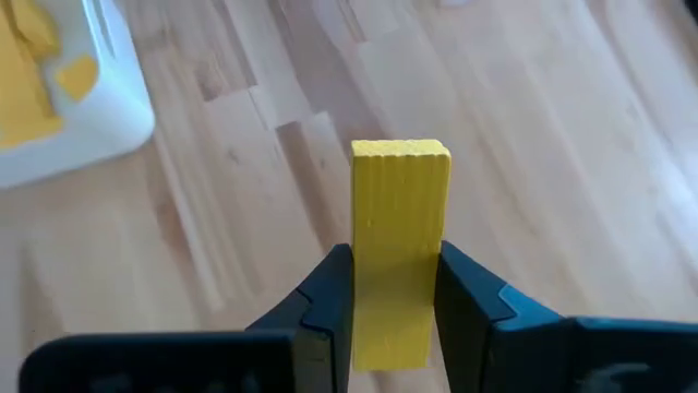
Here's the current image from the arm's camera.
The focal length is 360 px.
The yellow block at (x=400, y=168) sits 83 mm from the camera.
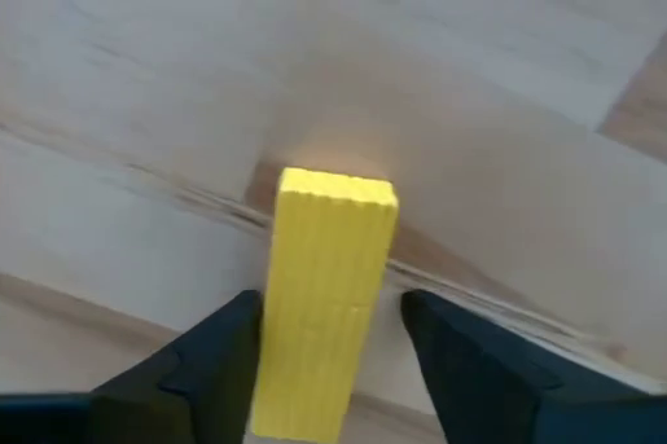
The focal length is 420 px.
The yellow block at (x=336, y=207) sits 76 mm from the camera.
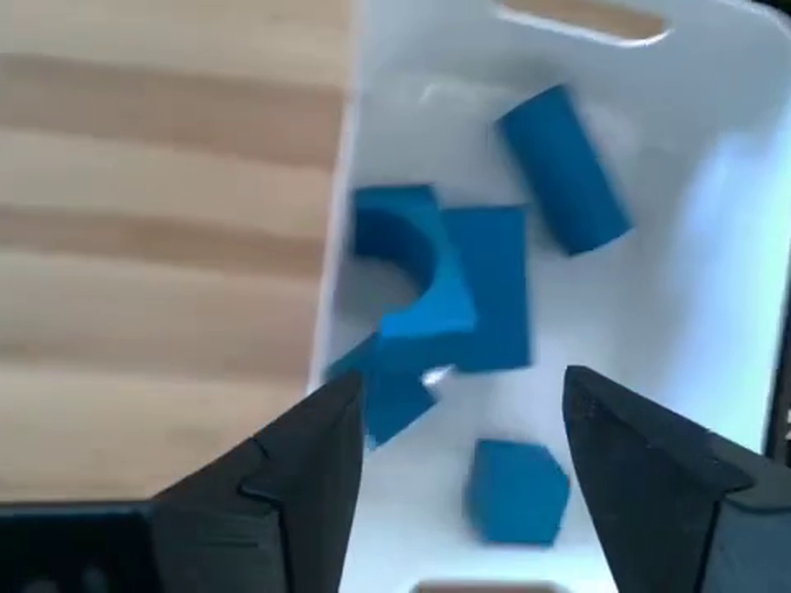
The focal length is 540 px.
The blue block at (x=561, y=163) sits 212 mm from the camera.
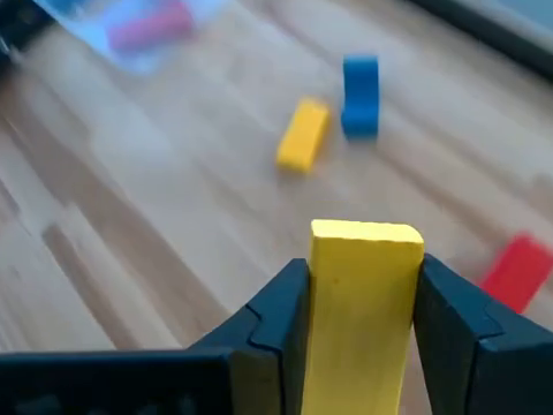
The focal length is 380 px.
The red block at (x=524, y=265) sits 250 mm from the camera.
